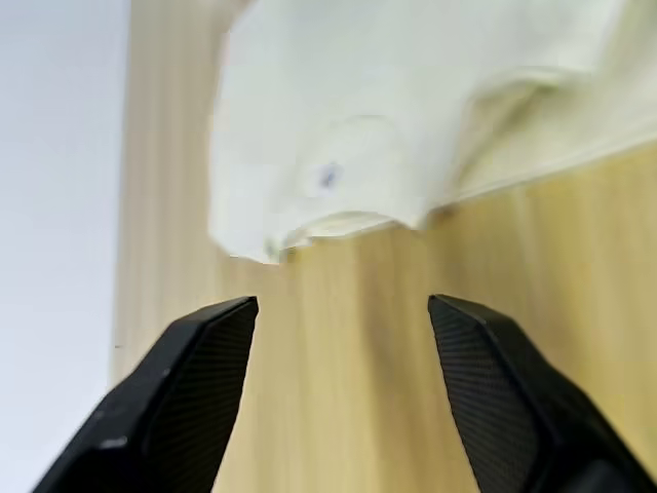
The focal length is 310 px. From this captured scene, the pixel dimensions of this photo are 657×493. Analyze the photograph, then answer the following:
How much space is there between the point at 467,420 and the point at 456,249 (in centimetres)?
10.4

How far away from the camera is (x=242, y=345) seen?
8.6cm

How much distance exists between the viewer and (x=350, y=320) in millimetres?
207

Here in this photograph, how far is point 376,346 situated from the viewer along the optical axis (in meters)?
0.19

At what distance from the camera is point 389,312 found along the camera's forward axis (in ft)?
0.62

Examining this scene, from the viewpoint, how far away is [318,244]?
229 millimetres

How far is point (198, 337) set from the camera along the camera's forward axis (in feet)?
0.21

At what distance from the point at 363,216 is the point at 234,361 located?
5.33 inches

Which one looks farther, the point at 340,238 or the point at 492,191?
the point at 340,238

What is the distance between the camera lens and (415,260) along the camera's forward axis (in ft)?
0.59

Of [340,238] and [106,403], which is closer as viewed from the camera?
[106,403]

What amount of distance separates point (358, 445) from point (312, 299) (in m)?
0.10

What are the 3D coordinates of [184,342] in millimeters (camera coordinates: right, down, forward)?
(-31, 16, 64)

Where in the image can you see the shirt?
[412,104]

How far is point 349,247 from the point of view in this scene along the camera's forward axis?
0.696ft

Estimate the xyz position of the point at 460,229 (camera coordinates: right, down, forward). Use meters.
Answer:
(0.066, -0.019, 0.162)

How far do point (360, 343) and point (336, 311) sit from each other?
29mm

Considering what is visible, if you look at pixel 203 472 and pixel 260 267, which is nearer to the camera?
pixel 203 472
